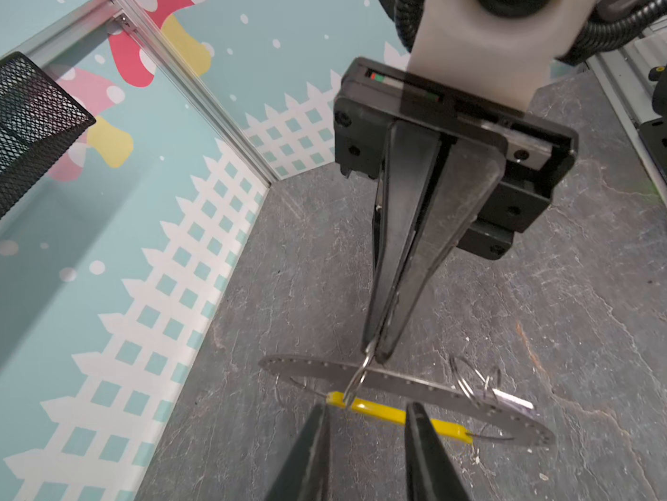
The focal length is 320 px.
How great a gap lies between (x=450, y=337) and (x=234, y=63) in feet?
2.110

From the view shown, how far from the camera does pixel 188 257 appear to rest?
2.229 ft

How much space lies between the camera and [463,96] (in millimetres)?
126

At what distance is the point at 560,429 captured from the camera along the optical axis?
0.881ft

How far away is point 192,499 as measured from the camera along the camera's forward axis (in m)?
0.448

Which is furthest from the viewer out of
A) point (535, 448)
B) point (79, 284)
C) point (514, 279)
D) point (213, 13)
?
point (213, 13)

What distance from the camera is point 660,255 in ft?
0.952

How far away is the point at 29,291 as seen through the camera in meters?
0.485

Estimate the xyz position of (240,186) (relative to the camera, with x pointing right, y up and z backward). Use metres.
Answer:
(-0.224, 0.150, -0.815)

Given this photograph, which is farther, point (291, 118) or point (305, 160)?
point (305, 160)

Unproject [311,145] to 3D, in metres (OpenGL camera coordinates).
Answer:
(-0.048, 0.242, -0.787)

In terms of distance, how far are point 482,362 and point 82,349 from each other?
0.566 metres

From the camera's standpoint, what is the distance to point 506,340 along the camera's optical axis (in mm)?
332

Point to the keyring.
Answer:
[421,392]

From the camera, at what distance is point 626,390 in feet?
0.839

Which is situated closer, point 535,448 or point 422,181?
point 422,181

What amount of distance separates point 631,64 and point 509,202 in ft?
1.700

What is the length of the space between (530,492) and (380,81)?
1.062 ft
